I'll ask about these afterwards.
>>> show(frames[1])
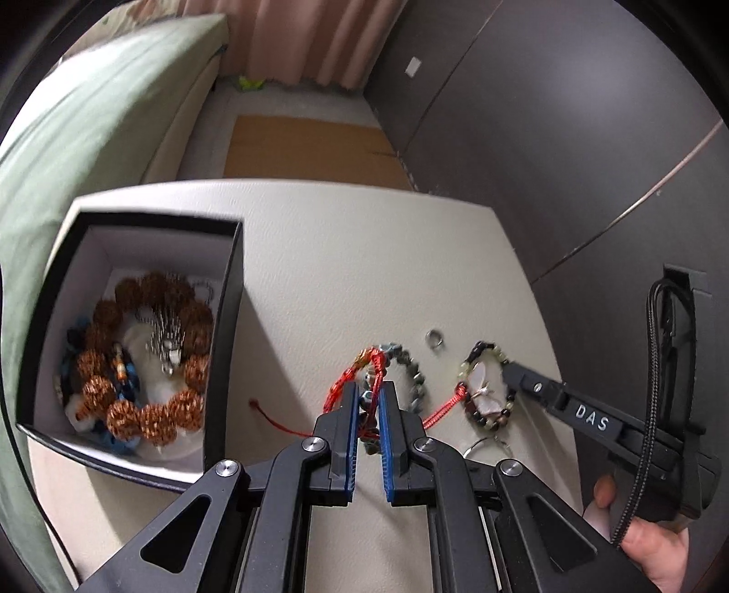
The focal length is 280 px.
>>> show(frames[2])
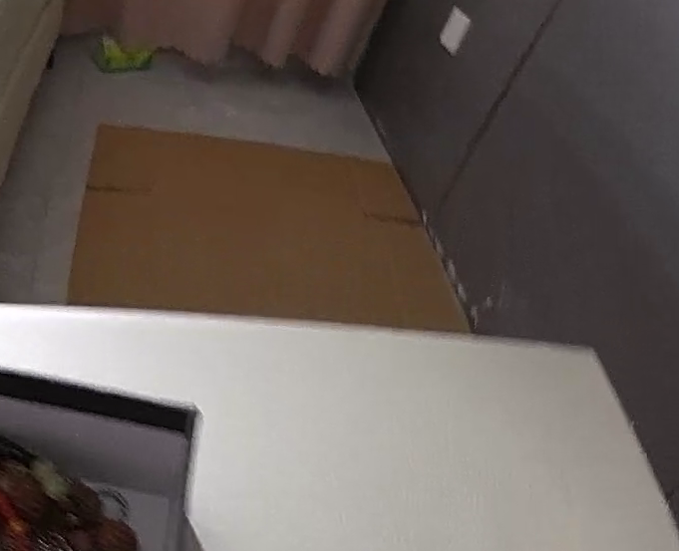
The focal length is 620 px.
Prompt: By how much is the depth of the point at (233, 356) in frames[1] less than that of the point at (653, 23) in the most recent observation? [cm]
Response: 60.4 cm

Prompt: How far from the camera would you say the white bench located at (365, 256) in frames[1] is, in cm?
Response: 19.8 cm

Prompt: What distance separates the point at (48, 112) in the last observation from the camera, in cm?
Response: 119.6 cm

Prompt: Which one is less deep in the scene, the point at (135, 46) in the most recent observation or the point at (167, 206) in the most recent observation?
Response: The point at (167, 206) in the most recent observation

